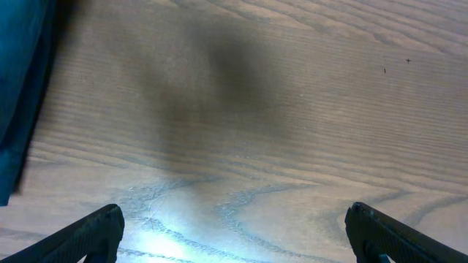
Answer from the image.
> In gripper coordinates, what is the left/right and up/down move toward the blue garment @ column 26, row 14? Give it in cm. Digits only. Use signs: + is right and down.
[-15.5, -7.3]
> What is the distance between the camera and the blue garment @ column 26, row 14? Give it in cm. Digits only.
17.6
